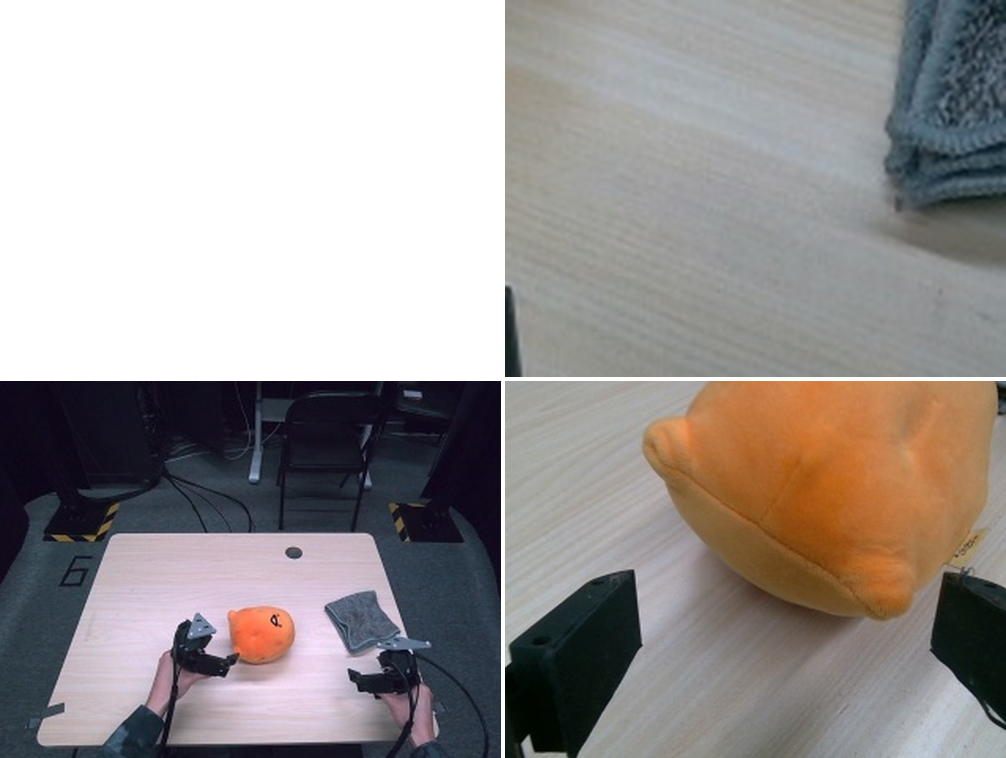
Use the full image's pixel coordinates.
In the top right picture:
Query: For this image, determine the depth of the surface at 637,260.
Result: It's about 16.1 cm away.
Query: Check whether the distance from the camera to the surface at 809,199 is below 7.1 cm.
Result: No
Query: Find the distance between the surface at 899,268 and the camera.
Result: Depth: 15.3 cm.
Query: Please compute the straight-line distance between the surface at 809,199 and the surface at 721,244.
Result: About 2.2 cm.
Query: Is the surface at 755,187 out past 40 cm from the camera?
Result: No
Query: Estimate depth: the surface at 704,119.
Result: The surface at 704,119 sits about 17.7 cm away.
